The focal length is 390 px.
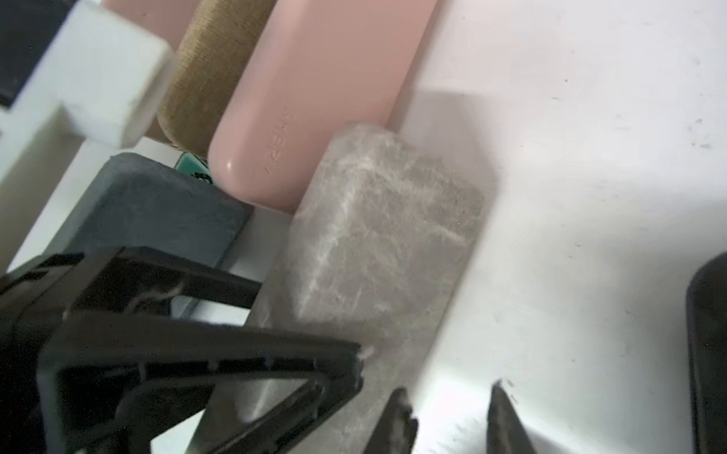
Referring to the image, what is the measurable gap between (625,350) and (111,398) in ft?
0.521

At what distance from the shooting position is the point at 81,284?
125mm

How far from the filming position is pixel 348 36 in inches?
6.71

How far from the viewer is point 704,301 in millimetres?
102

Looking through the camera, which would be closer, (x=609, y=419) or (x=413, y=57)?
(x=609, y=419)

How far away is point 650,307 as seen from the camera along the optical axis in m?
0.132

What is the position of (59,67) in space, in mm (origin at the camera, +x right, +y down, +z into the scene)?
(-77, -39, 113)

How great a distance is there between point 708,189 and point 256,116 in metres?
0.177

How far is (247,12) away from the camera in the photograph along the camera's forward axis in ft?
0.675

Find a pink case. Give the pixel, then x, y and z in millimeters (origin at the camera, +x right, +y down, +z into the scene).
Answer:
(339, 42), at (-10, -76, 169)

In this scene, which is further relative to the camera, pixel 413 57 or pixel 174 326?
pixel 413 57

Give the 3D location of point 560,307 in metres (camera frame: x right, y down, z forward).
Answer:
(0.080, 0.031, 0.149)

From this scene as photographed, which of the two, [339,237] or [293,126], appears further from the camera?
[293,126]

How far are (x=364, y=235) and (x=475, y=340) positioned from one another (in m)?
0.068

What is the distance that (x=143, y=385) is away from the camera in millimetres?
112

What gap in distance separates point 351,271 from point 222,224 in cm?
11.6

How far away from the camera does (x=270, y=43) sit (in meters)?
0.158

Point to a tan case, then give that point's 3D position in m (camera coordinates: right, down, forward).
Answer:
[243, 6], at (-0.060, -0.106, 0.204)

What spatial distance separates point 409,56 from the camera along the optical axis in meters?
0.198
